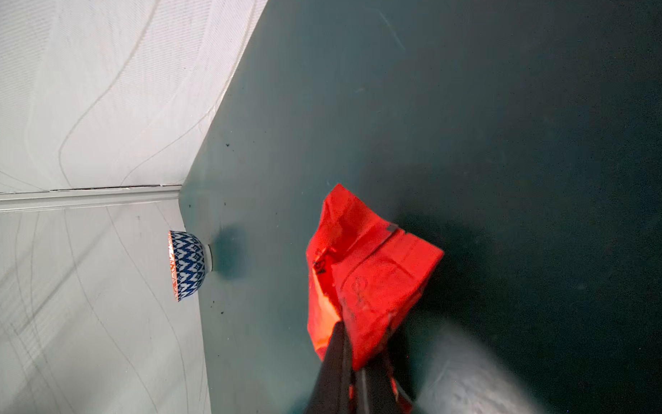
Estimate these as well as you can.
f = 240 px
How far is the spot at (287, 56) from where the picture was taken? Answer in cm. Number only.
17.5
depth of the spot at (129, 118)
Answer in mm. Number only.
343
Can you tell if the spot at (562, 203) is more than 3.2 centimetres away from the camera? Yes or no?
yes
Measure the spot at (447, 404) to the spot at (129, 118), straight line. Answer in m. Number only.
0.452
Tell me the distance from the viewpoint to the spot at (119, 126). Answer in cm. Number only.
35.6
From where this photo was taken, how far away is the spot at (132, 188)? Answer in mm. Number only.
615
